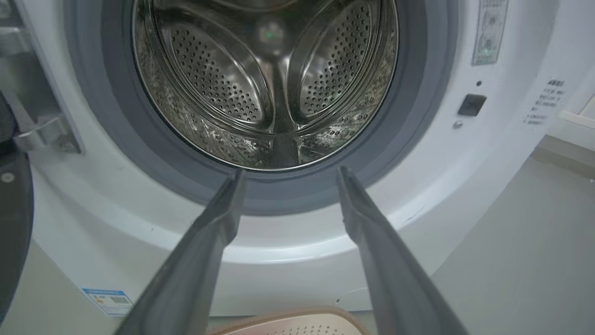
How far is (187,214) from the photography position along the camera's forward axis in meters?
0.300

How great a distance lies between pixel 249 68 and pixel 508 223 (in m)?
0.998

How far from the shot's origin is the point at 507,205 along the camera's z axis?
2.771ft

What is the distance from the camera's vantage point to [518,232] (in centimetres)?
73.4

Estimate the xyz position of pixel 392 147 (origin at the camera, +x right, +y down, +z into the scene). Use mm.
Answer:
(109, -15, 259)

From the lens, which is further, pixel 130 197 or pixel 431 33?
pixel 130 197

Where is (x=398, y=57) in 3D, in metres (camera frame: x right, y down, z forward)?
(0.109, -0.111, 0.243)

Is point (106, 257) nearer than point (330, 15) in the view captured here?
Yes

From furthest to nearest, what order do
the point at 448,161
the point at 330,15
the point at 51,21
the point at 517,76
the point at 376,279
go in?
the point at 330,15 → the point at 448,161 → the point at 517,76 → the point at 51,21 → the point at 376,279

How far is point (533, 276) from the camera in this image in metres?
0.604

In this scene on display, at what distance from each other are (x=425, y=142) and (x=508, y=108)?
8.4 centimetres

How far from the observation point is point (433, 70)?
209 mm

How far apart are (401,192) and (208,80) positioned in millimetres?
546

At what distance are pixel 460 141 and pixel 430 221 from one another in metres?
0.118

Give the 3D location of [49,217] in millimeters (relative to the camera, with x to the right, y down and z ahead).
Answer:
(-297, 67, 260)

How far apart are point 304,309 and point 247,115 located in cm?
51.0

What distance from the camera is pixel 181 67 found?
569mm

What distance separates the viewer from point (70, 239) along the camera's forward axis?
0.285 m

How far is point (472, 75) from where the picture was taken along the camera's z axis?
0.706 feet

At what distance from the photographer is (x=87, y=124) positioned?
8.65 inches

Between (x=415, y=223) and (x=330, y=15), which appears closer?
(x=415, y=223)

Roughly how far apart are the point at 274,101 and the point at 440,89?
1.715ft

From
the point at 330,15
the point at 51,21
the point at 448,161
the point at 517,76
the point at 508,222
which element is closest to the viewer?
the point at 51,21
